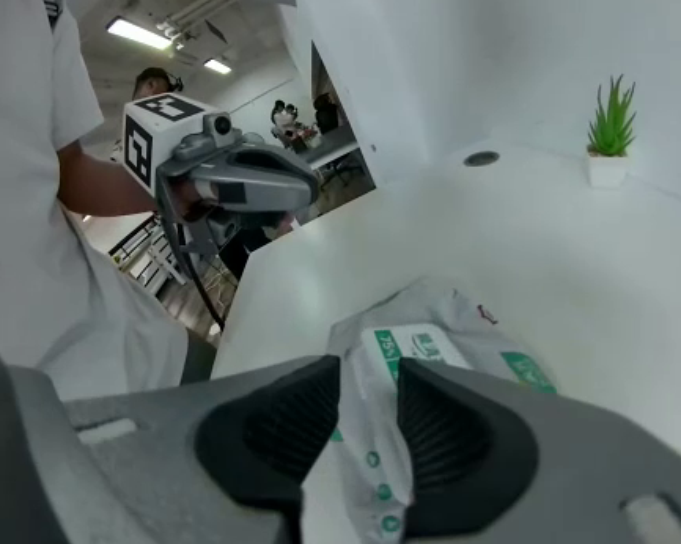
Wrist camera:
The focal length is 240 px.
<question>Checking: how far is the spot at [532, 244] from my camera right now? Give it in centimeters.</question>
<answer>It's about 19.6 cm away.</answer>
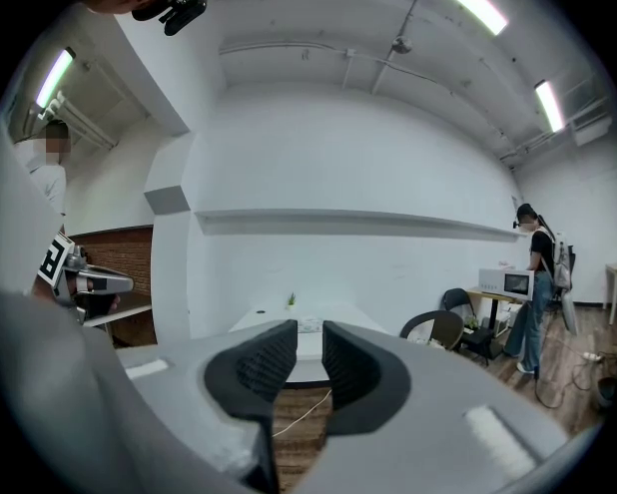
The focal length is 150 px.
<question>Checking: how far is the spot at [412, 345] from my camera right now? Give it in centimeters.</question>
<answer>It's about 6.2 cm away.</answer>
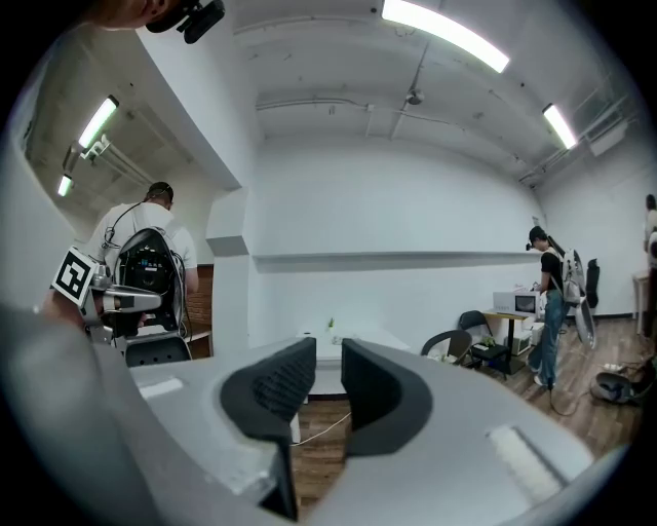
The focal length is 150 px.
<question>Checking: how far is the spot at [389, 202] from my camera right now? Give it in centimeters.</question>
<answer>It's about 150.9 cm away.</answer>
